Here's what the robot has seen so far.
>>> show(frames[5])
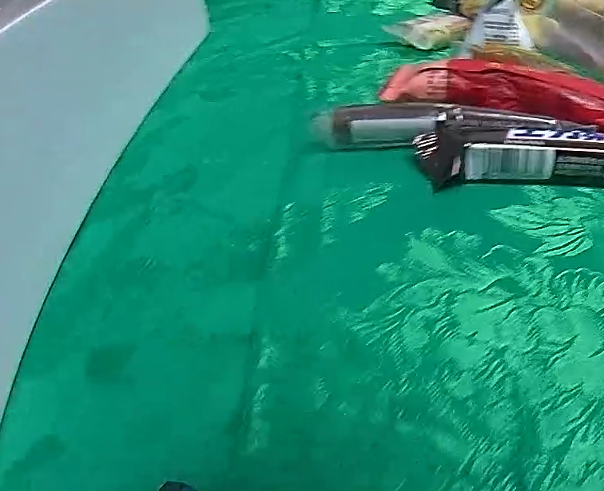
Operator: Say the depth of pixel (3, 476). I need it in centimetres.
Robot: roughly 13.2cm
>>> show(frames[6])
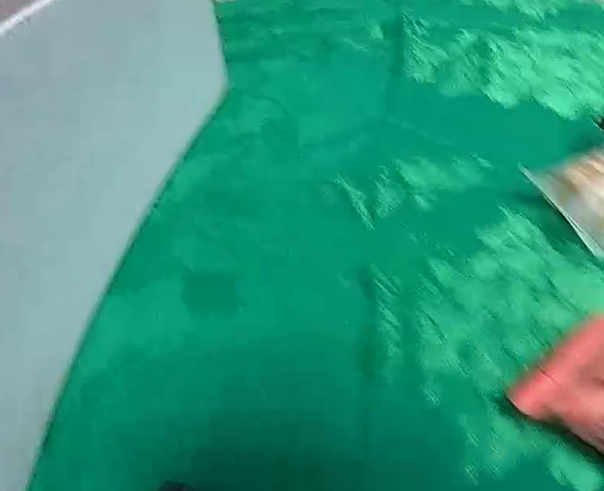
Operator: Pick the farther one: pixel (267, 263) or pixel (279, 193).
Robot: pixel (279, 193)
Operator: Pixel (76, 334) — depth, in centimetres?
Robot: roughly 15.5cm
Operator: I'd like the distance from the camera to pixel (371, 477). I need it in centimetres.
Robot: roughly 10.3cm
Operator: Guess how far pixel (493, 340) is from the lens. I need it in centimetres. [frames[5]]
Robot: roughly 13.2cm
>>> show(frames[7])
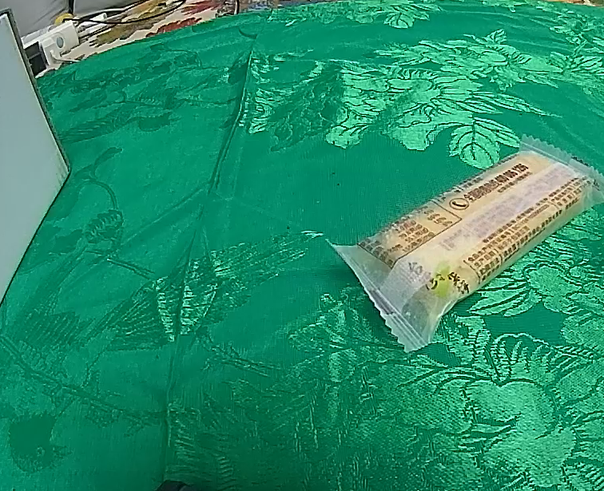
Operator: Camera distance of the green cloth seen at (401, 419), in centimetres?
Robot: roughly 11.7cm
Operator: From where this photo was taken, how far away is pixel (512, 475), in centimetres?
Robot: roughly 9.9cm
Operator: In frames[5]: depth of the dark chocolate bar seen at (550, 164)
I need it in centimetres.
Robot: roughly 17.4cm
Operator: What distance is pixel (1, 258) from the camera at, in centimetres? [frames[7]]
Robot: roughly 18.8cm
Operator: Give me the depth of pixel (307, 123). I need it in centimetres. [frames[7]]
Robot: roughly 23.5cm
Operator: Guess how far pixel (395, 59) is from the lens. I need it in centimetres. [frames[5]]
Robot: roughly 29.7cm
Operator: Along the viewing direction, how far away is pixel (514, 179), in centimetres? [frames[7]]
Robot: roughly 15.6cm
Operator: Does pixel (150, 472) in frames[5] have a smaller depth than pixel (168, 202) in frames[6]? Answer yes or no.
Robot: yes
